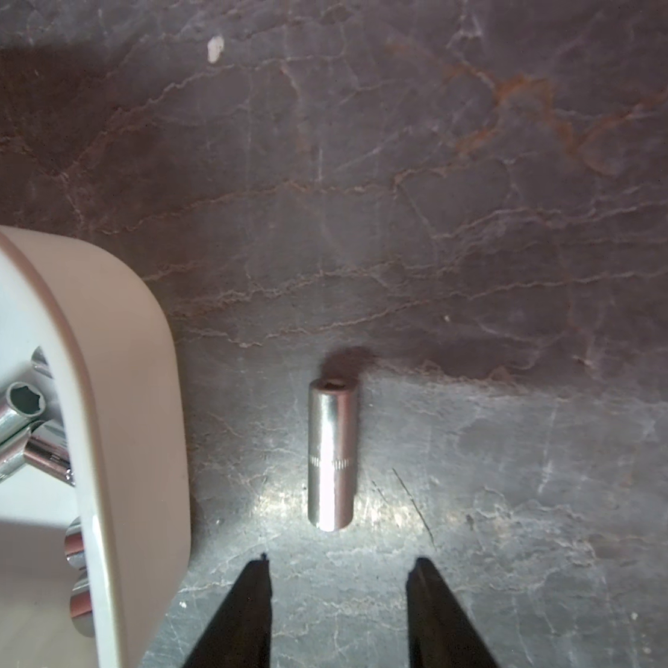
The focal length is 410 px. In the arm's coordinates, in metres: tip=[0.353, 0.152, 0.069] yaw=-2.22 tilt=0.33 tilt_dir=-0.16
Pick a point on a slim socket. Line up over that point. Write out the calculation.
Slim socket: pixel (330, 453)
Going straight down, the gripper lands at: (358, 483)
Gap right in the picture ≈ -0.010 m
Gap up in the picture ≈ 0.013 m
Picture right, in the arm's axes = (cos(yaw), sin(yaw)) = (cos(-2.22), sin(-2.22)) = (-0.605, -0.797)
Picture up, in the arm's axes = (-sin(yaw), cos(yaw)) = (0.797, -0.605)
Move = gap right * picture right + gap up * picture up = -0.010 * (-0.605, -0.797) + 0.013 * (0.797, -0.605) = (0.016, 0.000) m
New position = tip + move = (0.353, 0.152) + (0.016, 0.000) = (0.369, 0.152) m
Length of the move = sqrt(0.016^2 + 0.000^2) = 0.016 m
Lined up before the move (within 0.02 m)? 0.016 < 0.02, so yes
